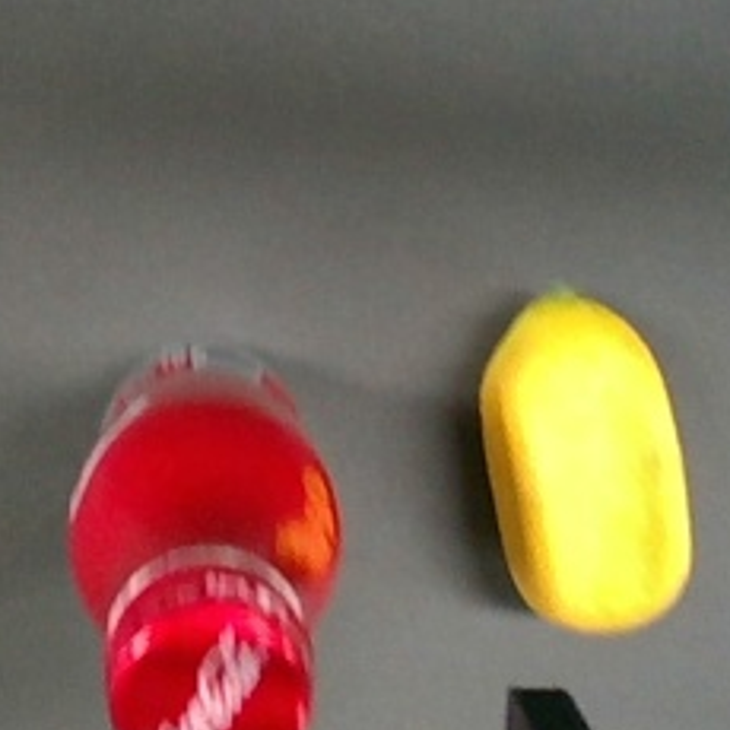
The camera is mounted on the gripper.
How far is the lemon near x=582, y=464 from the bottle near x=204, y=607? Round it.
~16 cm
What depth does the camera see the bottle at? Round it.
~16 cm
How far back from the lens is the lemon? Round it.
~30 cm
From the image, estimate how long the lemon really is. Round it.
~9 cm
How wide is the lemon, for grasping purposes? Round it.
~5 cm
